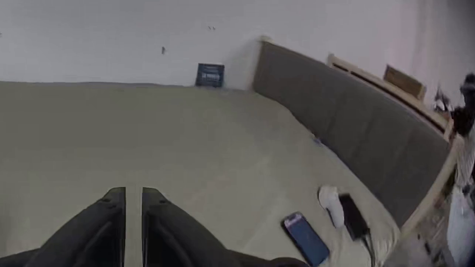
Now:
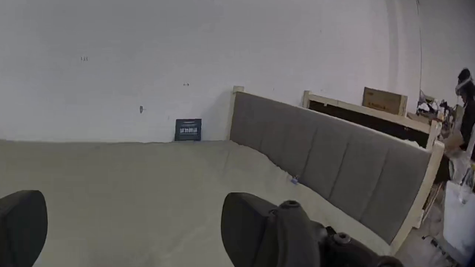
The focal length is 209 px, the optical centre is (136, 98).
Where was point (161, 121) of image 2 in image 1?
[183, 64]
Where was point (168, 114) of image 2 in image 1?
[191, 57]
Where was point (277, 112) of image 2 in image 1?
[305, 67]
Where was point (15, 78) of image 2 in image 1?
[31, 18]
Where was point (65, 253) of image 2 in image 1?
[81, 197]
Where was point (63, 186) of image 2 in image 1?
[81, 126]
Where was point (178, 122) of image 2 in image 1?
[201, 66]
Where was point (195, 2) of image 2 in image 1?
out of view
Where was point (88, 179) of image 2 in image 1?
[107, 119]
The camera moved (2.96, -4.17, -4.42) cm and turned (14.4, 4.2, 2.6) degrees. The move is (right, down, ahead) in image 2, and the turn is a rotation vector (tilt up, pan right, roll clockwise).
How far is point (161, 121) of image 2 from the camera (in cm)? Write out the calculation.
Match in image 1: (183, 64)
Lens distortion: small
Without the rotation = (183, 64) rotated by (-14.4, -4.2, -2.6) degrees = (166, 115)
Parallax in y = 115 - 121 = -6 px, too small to triangulate
Depth ~ 127.0 cm
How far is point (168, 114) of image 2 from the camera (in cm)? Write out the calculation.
Match in image 1: (191, 57)
Lens distortion: small
Without the rotation = (191, 57) rotated by (-14.4, -4.2, -2.6) degrees = (173, 108)
Parallax in y = 108 - 114 = -6 px, too small to triangulate
Depth ~ 127.1 cm
